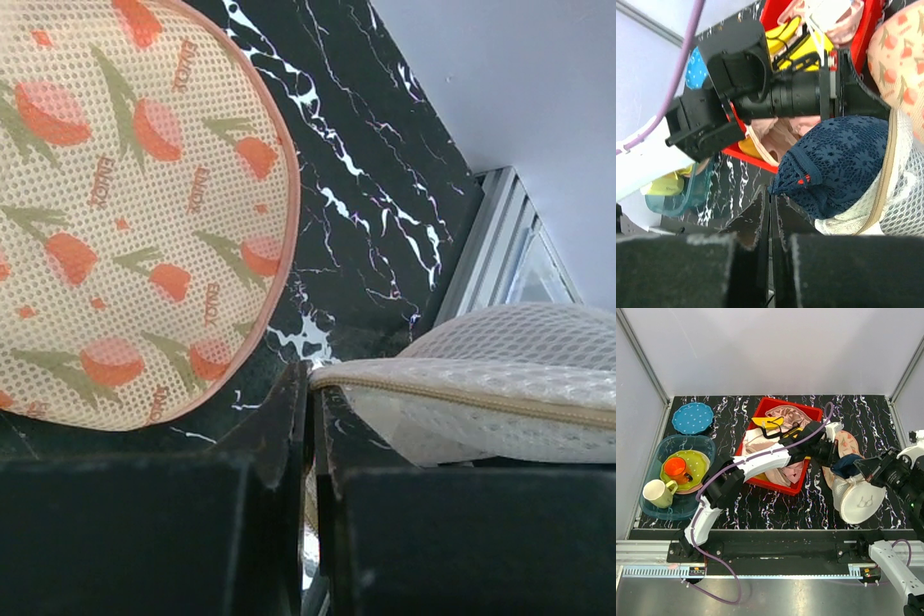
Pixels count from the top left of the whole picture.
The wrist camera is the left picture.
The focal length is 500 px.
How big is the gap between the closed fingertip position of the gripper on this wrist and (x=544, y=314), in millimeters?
100

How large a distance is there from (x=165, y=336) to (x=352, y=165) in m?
0.20

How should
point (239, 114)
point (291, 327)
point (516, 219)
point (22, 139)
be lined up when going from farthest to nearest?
1. point (516, 219)
2. point (291, 327)
3. point (239, 114)
4. point (22, 139)

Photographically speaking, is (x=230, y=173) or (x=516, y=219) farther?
(x=516, y=219)

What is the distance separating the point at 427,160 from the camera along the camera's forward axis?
16.77 inches

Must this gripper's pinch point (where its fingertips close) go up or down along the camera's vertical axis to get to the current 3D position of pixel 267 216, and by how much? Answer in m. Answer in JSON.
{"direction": "up", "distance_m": 0.070}

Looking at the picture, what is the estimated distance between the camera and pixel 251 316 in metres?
0.27

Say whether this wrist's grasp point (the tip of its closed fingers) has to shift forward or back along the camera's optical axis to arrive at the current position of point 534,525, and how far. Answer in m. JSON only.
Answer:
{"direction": "back", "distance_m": 0.118}

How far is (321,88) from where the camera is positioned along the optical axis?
343mm

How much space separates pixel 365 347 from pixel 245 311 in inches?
5.00

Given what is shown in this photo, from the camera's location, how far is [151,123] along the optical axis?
229mm

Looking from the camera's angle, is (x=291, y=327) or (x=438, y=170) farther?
(x=438, y=170)

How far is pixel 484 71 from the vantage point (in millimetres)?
449

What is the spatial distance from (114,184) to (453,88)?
37.1 centimetres

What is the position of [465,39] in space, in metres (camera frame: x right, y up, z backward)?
(0.137, 0.234, -0.431)

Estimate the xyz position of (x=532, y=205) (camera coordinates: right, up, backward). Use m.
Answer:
(0.254, 0.116, -0.559)

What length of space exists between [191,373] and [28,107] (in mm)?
133

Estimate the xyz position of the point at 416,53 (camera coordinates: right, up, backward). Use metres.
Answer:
(0.096, 0.224, -0.437)

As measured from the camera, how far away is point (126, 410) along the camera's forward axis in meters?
0.23

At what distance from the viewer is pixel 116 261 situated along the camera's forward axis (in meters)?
0.23

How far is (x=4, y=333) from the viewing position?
19.3 centimetres

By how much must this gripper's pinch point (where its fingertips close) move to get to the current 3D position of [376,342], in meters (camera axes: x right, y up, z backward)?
(0.050, -0.006, -0.228)

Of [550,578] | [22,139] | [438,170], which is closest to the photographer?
[550,578]

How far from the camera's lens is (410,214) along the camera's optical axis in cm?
40.8

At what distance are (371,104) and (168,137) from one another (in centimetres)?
19.7

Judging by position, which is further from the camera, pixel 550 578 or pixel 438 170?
pixel 438 170

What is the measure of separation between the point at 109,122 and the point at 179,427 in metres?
0.15
